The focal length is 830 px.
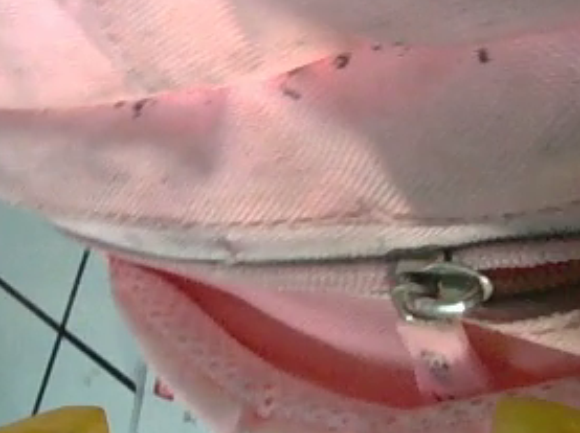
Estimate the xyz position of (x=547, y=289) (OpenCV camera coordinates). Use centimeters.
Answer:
(3.5, 1.0, 11.4)

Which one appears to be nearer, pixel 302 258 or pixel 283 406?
pixel 302 258

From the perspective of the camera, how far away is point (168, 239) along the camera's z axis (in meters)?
0.136

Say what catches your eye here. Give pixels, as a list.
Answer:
- metal zip slider [440, 291]

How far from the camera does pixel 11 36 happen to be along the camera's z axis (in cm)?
13.2

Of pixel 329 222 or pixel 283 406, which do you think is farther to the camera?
pixel 283 406

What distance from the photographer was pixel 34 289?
405 mm

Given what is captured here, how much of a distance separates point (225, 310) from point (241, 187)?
0.151 feet

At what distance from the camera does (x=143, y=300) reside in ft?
0.567

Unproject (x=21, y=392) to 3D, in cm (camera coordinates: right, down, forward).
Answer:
(-12.8, 8.3, 40.1)

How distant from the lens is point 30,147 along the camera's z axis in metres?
0.149

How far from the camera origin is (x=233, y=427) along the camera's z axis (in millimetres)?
154

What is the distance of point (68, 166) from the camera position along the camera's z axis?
14.3cm

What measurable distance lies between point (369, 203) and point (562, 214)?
0.025 m

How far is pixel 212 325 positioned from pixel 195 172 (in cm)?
4.6

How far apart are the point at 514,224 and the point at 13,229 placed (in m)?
0.362

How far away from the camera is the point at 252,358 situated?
156 millimetres

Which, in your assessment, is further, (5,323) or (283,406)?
(5,323)
